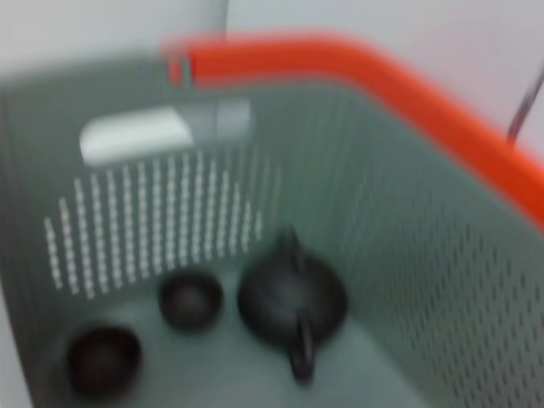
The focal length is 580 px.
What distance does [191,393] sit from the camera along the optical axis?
15.70 inches

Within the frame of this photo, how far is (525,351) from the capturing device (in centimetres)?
33.9

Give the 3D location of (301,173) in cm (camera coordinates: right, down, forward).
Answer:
(2.2, -2.3, 44.4)

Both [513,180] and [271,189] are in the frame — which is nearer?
[513,180]

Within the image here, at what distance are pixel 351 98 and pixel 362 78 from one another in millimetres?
16

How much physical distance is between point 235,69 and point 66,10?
30.9cm

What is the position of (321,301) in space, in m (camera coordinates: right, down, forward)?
(0.036, 0.071, 0.424)

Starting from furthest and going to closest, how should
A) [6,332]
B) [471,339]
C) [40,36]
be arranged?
[40,36] → [471,339] → [6,332]

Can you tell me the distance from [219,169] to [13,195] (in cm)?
13.6

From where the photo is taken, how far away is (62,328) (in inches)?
16.29

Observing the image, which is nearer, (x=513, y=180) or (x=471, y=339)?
(x=513, y=180)

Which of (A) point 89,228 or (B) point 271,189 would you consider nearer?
(A) point 89,228

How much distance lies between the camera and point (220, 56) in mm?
349

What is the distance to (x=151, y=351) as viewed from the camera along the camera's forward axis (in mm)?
417

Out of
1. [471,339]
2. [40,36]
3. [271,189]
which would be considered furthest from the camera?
[40,36]

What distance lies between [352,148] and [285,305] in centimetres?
12.3

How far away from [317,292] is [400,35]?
20.5cm

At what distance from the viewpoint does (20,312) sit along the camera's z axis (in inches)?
14.49

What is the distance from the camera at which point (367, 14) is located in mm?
475

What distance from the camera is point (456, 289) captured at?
0.373m

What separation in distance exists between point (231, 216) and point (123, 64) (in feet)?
0.527

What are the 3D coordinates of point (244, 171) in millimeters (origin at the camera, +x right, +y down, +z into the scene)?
(-20, -24, 418)

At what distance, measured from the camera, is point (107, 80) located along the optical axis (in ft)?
1.037
